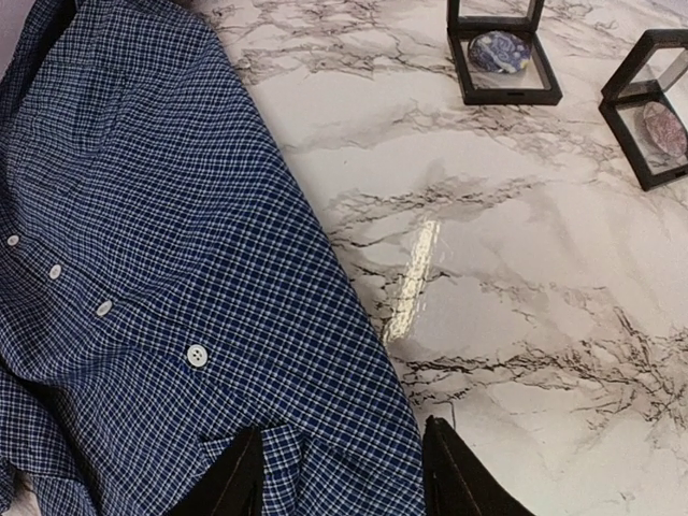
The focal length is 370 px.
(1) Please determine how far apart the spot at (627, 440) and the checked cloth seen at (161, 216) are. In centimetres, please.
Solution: Around 31.9 cm, point to point.
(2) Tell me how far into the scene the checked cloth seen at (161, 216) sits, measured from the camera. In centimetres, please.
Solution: Approximately 22.3 cm.
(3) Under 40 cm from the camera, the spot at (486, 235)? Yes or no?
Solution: yes
